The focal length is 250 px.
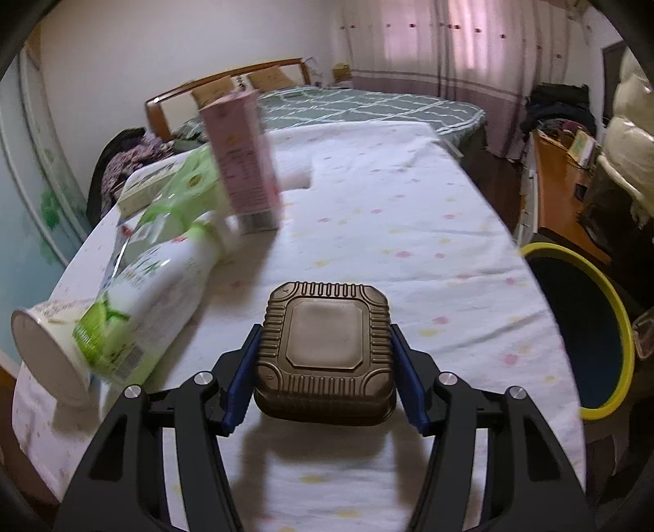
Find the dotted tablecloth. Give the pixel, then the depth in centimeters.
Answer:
[408,229], 20.7 centimeters

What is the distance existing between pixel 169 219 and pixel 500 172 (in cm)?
267.0

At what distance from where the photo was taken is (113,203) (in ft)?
4.55

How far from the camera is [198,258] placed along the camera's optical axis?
16.1 centimetres

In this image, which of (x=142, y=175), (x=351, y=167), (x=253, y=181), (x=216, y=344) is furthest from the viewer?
(x=142, y=175)

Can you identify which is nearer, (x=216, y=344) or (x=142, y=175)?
(x=216, y=344)

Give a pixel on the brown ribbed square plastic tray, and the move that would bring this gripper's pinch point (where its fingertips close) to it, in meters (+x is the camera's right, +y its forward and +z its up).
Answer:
(325, 348), offset (-0.001, -0.032, 0.004)

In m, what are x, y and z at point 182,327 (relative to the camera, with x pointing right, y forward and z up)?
(-0.100, 0.153, -0.042)

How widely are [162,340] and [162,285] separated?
0.118 ft

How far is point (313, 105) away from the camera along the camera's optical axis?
5.320 ft

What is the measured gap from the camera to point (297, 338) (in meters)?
0.10

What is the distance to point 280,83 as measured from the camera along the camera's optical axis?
6.970ft

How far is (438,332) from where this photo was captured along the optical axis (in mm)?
139

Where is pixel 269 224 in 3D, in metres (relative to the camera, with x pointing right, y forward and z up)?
(-0.049, 0.219, 0.038)

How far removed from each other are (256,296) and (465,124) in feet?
4.97

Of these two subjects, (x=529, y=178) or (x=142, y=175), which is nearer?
(x=142, y=175)

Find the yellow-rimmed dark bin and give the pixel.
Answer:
(580, 335)

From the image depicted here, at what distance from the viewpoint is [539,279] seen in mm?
251

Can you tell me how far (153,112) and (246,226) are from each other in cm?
234.7

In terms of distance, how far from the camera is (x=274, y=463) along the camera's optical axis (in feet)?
0.32
